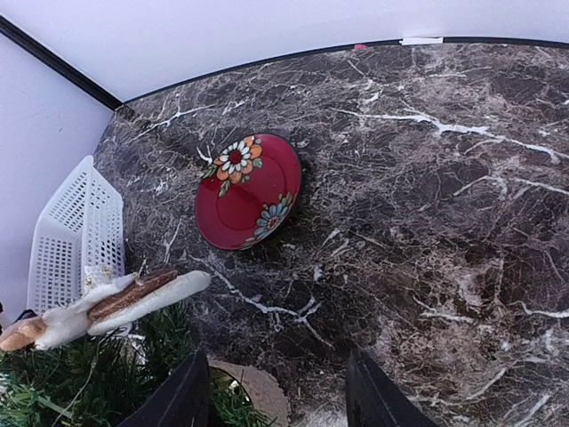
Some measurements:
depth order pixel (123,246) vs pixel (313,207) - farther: Pixel (123,246)
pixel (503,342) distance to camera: 7.6 inches
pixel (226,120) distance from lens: 18.4 inches
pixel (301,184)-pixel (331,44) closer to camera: Pixel (301,184)
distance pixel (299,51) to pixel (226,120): 6.8 inches
